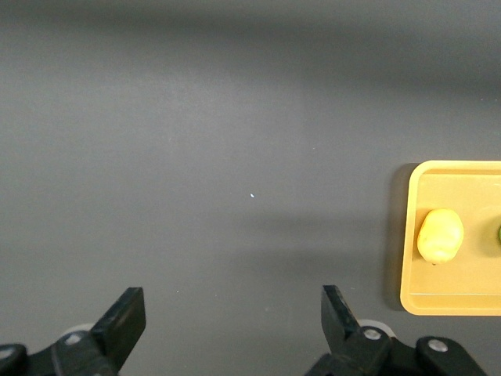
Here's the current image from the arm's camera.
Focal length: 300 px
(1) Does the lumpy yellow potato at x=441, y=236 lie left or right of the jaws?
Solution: Right.
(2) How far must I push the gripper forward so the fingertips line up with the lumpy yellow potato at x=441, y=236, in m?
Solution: Around 0.310 m forward.
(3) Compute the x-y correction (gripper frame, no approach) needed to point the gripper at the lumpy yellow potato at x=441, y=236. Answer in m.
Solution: Move 0.307 m right and 0.037 m down.
